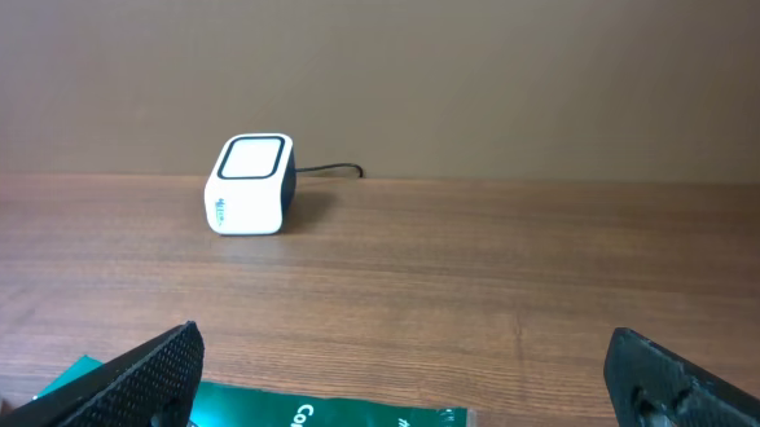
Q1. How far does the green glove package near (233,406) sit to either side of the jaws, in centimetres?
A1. 11 to the left

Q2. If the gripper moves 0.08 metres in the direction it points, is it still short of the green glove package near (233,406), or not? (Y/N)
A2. Y

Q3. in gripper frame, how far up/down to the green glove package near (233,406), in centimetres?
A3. 18 down

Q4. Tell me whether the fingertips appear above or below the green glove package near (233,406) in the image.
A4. above

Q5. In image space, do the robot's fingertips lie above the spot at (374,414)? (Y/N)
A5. Y

